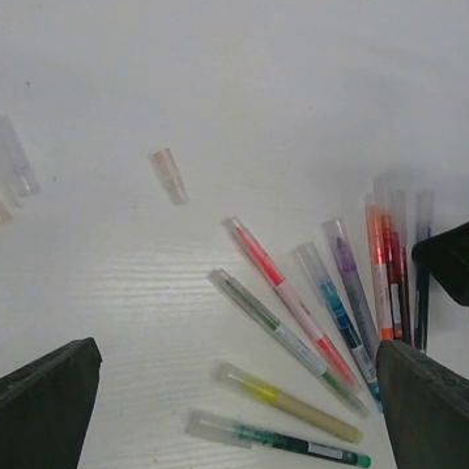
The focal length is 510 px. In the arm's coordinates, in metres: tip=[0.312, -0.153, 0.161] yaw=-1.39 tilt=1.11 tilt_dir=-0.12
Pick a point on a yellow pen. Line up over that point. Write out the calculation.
Yellow pen: at (263, 391)
Going straight down, the gripper lands at: (105, 357)
Error right in the image ≈ 0.097 m
Error up in the image ≈ -0.021 m
Image right, in the arm's axes = (cos(yaw), sin(yaw)) = (cos(-1.39), sin(-1.39)) = (0.180, -0.984)
Image up, in the arm's axes = (-sin(yaw), cos(yaw)) = (0.984, 0.180)
Move = error right × image right + error up × image up = 0.097 × (0.180, -0.984) + (-0.021) × (0.984, 0.180) = (-0.003, -0.099) m
Goal = tip + move = (0.312, -0.153) + (-0.003, -0.099) = (0.309, -0.252) m
Length of the move = √((-0.003)² + (-0.099)²) = 0.099 m
Already lined up (within 0.02 m)? 0.099 ≥ 0.02, so no
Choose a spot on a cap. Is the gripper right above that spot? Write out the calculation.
Cap: at (208, 426)
Going straight down, the gripper lands at: (105, 357)
Error right in the image ≈ 0.062 m
Error up in the image ≈ -0.041 m
Image right, in the arm's axes = (cos(yaw), sin(yaw)) = (cos(-1.39), sin(-1.39)) = (0.180, -0.984)
Image up, in the arm's axes = (-sin(yaw), cos(yaw)) = (0.984, 0.180)
Move = error right × image right + error up × image up = 0.062 × (0.180, -0.984) + (-0.041) × (0.984, 0.180) = (-0.029, -0.068) m
Goal = tip + move = (0.312, -0.153) + (-0.029, -0.068) = (0.283, -0.221) m
Length of the move = √((-0.029)² + (-0.068)²) = 0.074 m
Lined up (within 0.02 m)? 0.074 ≥ 0.02, so no
